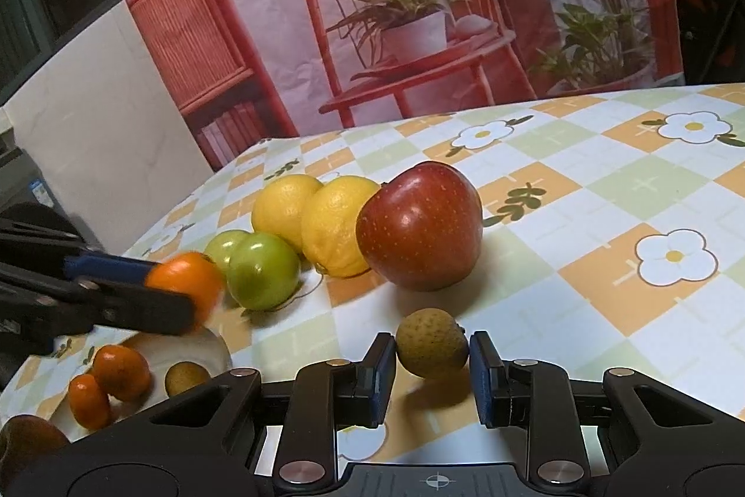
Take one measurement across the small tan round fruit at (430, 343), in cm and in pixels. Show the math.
Real size ≈ 2.5 cm
Endpoints: (417, 311), (443, 376)
Apparent size = √((443 - 417)² + (376 - 311)²) = 70 px
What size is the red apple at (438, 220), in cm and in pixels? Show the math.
Real size ≈ 6.1 cm
Endpoints: (372, 268), (477, 193)
Apparent size = √((477 - 372)² + (268 - 193)²) = 129 px
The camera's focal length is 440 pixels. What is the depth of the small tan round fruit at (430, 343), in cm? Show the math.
Depth = focal length · real size / apparent size = 440 · 2.5 / 70 = 15.7 cm
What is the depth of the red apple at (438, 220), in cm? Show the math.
Depth = focal length · real size / apparent size = 440 · 6.1 / 129 = 20.8 cm
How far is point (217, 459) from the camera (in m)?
0.055
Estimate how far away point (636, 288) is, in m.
0.175
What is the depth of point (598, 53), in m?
0.966
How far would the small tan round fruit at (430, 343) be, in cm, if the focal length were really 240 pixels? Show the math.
Depth = focal length · real size / apparent size = 240 · 2.5 / 70 = 8.6 cm
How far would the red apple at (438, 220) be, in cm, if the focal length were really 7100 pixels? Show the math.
Depth = focal length · real size / apparent size = 7100 · 6.1 / 129 = 335.7 cm
